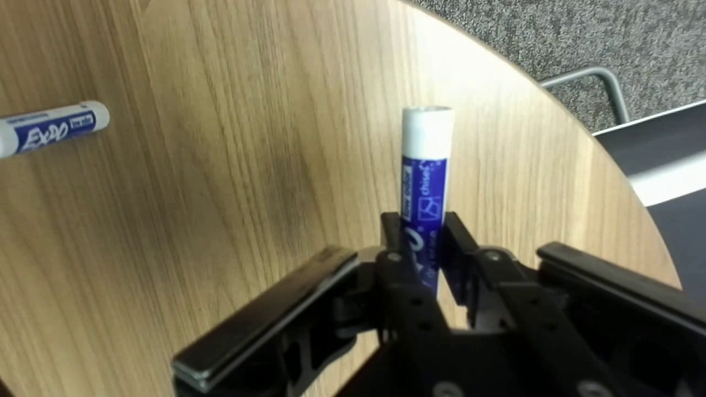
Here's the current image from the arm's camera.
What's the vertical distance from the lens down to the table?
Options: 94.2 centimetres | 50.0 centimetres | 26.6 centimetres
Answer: 26.6 centimetres
